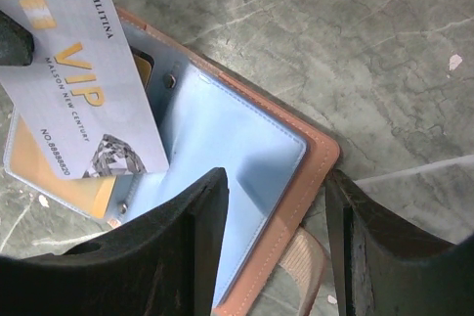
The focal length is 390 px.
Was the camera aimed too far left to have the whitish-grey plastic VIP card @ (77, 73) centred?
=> no
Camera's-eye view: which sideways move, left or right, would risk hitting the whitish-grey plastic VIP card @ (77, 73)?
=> left
